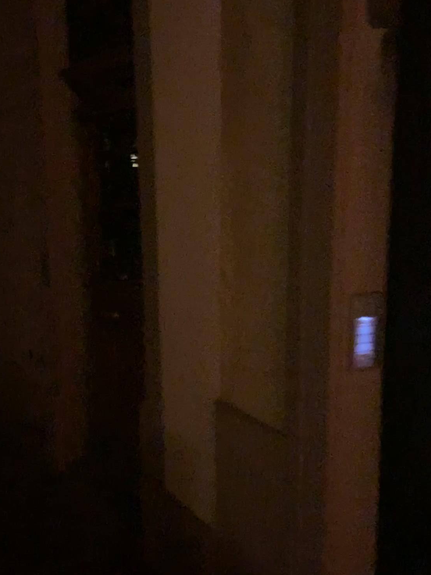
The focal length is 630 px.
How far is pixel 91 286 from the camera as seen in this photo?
3.25 meters

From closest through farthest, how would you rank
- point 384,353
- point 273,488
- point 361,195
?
point 361,195
point 384,353
point 273,488

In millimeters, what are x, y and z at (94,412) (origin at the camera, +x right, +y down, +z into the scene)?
(-643, 663, 3382)

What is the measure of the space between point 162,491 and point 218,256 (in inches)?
39.9

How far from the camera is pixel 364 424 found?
168cm

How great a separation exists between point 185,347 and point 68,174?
1.38 m

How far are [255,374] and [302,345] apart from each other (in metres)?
0.25

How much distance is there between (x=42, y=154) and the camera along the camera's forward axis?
316cm

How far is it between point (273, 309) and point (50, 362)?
6.43 ft

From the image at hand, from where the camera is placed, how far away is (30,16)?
3064 mm

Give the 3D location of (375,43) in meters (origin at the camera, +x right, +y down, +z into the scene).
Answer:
(0.39, -0.59, 1.48)

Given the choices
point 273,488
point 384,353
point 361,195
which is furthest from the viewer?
point 273,488

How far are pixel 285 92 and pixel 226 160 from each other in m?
0.31

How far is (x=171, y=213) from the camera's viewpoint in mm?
2142

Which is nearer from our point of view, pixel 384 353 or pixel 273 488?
pixel 384 353

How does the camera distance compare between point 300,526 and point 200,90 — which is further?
point 200,90

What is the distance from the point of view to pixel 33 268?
3.46 metres

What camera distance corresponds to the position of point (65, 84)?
9.94ft

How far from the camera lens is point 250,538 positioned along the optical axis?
1.97 m

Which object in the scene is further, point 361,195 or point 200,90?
point 200,90

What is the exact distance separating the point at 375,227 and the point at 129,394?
1.80 metres

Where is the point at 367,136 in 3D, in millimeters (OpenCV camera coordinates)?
(371, -368, 1514)

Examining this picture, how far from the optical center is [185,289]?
213 centimetres
